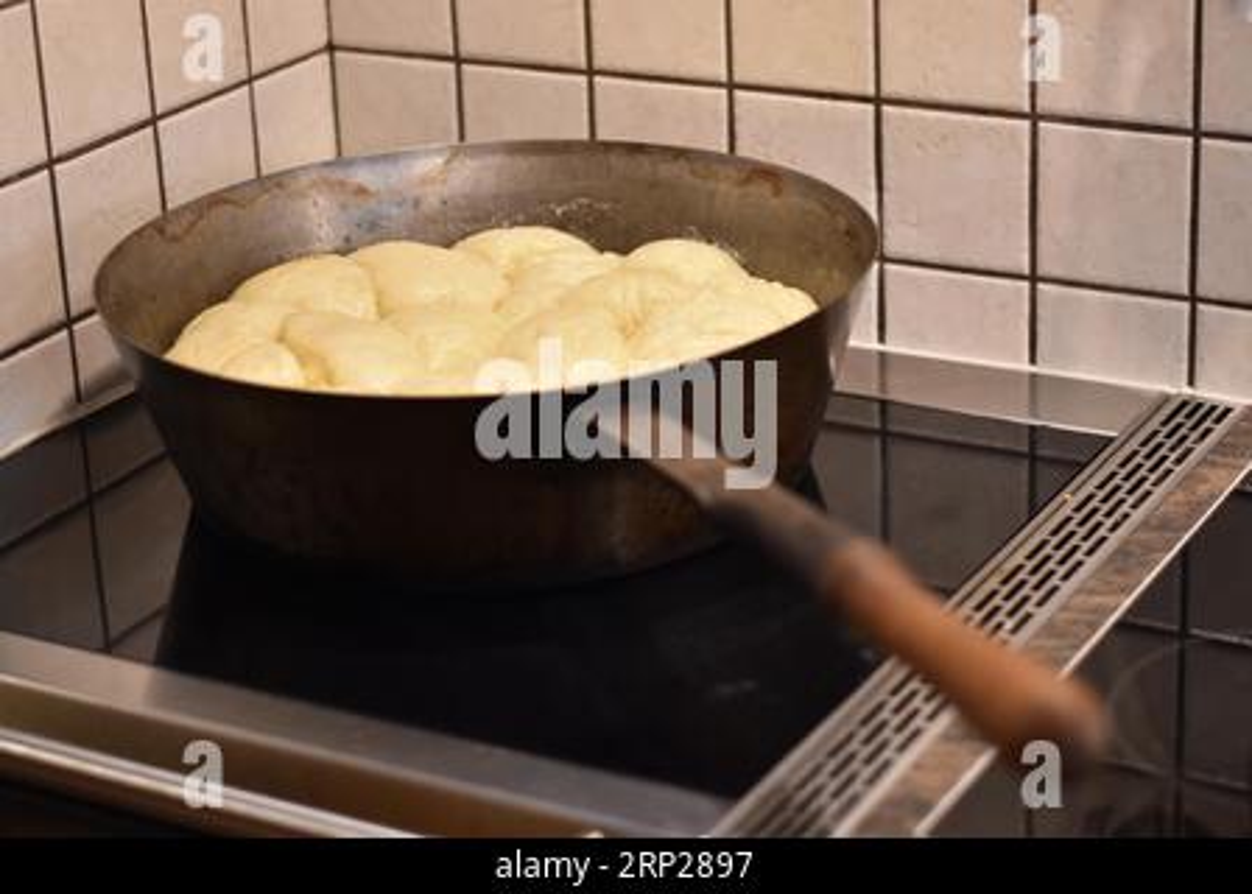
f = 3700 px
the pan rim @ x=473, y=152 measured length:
1.0 feet
